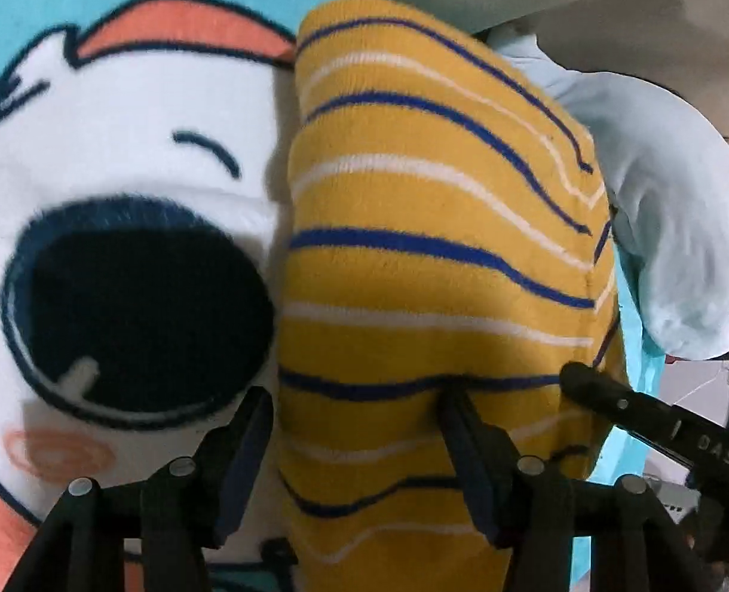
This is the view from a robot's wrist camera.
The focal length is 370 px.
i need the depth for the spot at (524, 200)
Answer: ~140 mm
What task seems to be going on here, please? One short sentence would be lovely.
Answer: The gripper seems to be handling or folding a piece of clothing.
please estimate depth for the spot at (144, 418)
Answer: ~116 mm
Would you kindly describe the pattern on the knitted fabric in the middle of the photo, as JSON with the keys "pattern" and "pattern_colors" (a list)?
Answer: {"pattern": "stripes", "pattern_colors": ["navy blue", "white"]}
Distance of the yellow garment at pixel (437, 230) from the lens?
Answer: ~110 mm
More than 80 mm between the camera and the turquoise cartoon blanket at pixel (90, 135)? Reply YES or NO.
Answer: YES
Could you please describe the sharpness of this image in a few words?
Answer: Somewhat soft and slightly blurry
